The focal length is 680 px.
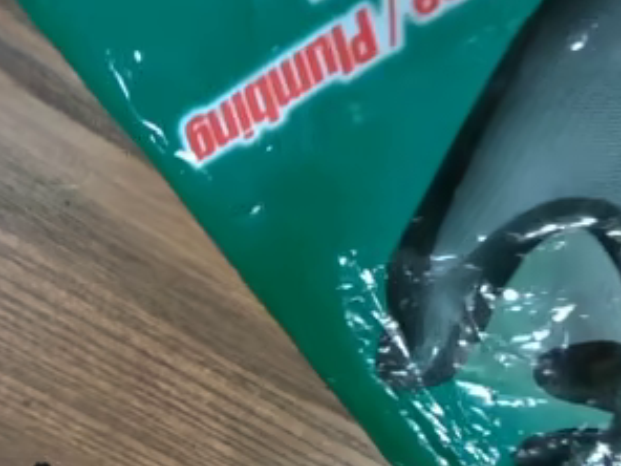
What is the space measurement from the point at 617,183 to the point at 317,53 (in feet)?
0.149

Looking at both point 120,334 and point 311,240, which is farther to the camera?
point 120,334

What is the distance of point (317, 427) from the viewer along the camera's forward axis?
0.142 meters

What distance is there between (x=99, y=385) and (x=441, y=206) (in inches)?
3.39

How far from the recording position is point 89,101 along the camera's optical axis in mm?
119

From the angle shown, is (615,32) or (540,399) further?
(540,399)

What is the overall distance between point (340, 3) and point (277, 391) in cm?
8.1

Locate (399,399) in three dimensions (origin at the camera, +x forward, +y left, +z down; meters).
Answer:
(0.117, -0.016, 0.029)

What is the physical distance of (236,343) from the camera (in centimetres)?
13.6

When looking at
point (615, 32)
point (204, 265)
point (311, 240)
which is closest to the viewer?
point (615, 32)

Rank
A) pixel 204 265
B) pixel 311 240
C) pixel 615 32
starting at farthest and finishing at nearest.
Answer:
pixel 204 265 → pixel 311 240 → pixel 615 32

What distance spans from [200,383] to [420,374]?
0.050m

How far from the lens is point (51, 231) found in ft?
0.431

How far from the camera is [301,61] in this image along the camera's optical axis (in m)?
0.093

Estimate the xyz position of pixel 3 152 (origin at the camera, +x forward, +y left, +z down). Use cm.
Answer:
(12.6, 5.3, -1.4)

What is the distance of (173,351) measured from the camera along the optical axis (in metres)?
0.139

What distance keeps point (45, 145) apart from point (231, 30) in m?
0.048

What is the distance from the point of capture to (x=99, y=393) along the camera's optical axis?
14.6 centimetres

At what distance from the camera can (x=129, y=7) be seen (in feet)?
0.312

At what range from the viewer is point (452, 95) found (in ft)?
0.298

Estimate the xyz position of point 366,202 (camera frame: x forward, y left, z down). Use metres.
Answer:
(0.100, -0.008, -0.004)

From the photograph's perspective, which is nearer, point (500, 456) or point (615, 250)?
point (615, 250)

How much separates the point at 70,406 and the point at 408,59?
10.5cm
